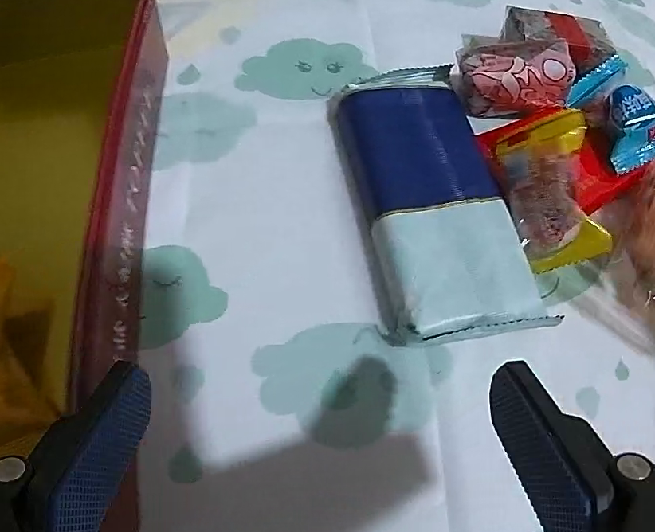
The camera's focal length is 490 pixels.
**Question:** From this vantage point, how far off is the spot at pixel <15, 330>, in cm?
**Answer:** Roughly 16.5 centimetres.

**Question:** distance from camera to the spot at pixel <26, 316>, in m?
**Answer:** Approximately 0.167 metres.

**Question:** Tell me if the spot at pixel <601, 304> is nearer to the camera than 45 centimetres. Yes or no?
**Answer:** Yes.

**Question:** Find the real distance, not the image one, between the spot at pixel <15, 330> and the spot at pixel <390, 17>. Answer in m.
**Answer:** Around 0.242 metres.

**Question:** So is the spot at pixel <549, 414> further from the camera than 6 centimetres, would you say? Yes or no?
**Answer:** Yes.

